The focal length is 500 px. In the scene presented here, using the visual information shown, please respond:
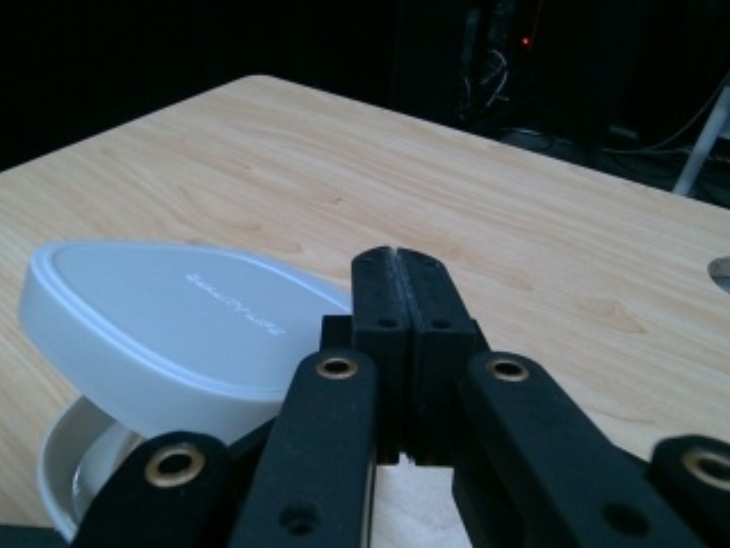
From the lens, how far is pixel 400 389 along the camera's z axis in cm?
8.2

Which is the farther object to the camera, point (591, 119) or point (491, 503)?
point (591, 119)

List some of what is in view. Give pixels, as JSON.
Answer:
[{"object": "tilted white lid", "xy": [174, 327]}]

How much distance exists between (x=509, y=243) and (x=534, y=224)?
32 millimetres

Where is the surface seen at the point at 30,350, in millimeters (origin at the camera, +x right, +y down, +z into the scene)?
(-194, 44, 281)

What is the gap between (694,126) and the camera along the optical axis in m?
1.581

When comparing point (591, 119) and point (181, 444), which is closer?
point (181, 444)

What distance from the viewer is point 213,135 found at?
1.599 feet

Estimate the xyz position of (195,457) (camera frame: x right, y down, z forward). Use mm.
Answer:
(-20, 22, 58)

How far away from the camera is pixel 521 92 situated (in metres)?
1.749

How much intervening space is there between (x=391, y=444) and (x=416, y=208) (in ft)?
1.051

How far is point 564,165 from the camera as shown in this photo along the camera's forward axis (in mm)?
442

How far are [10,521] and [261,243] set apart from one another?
0.213 metres

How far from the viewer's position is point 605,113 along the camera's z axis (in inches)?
54.31

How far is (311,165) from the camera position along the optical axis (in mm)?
444

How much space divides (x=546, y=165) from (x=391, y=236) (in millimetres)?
175

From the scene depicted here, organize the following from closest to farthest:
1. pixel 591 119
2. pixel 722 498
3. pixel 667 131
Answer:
1. pixel 722 498
2. pixel 591 119
3. pixel 667 131

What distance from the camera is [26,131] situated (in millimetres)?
947
